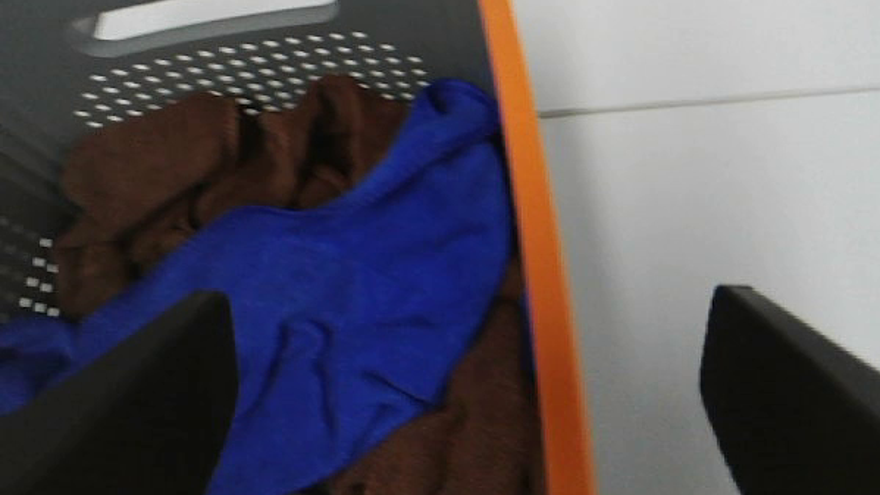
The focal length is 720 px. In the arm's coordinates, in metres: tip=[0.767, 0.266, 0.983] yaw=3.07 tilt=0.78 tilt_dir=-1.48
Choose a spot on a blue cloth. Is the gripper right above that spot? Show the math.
Blue cloth: pixel (360, 293)
Going straight down, the gripper lands at: (526, 410)
Offset right in the image ≈ -0.077 m
Offset up in the image ≈ 0.055 m
Image right, in the arm's axes = (cos(yaw), sin(yaw)) = (cos(3.07), sin(3.07)) = (-0.997, 0.072)
Image up, in the arm's axes = (-sin(yaw), cos(yaw)) = (-0.072, -0.997)
Move = offset right * image right + offset up * image up = -0.077 * (-0.997, 0.072) + 0.055 * (-0.072, -0.997) = (0.073, -0.060) m
New position = tip + move = (0.767, 0.266) + (0.073, -0.060) = (0.840, 0.206) m
Distance to move = sqrt(0.073^2 + (-0.060)^2) = 0.094 m
Lined up (within 0.02 m)? 0.094 >= 0.02, so no
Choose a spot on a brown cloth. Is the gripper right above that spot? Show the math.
Brown cloth: pixel (162, 174)
Going straight down, the gripper lands at: (526, 410)
Offset right in the image ≈ -0.170 m
Offset up in the image ≈ 0.108 m
Image right, in the arm's axes = (cos(yaw), sin(yaw)) = (cos(3.07), sin(3.07)) = (-0.997, 0.072)
Image up, in the arm's axes = (-sin(yaw), cos(yaw)) = (-0.072, -0.997)
Move = offset right * image right + offset up * image up = -0.170 * (-0.997, 0.072) + 0.108 * (-0.072, -0.997) = (0.162, -0.120) m
New position = tip + move = (0.767, 0.266) + (0.162, -0.120) = (0.929, 0.146) m
Distance to move = sqrt(0.162^2 + (-0.120)^2) = 0.202 m
Lined up (within 0.02 m)? 0.202 >= 0.02, so no
